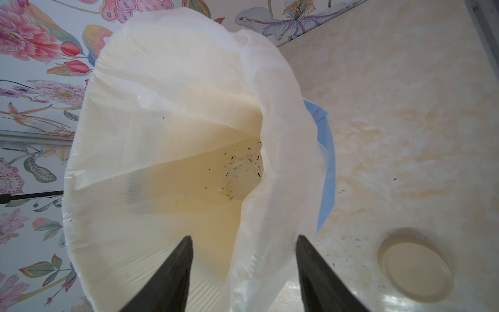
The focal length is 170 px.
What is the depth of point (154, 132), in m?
0.265
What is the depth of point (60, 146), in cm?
70.3
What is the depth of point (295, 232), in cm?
9.3
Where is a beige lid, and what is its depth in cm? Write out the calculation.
Location: (416, 271)
Edge pixels: (395, 288), (434, 251)
Apparent size = √((434 − 395)² + (288 − 251)²) = 54 px
True size ≈ 8.1 cm
Distance = focal length × true size / apparent size = 170 × 8.1 / 54 = 25.5 cm
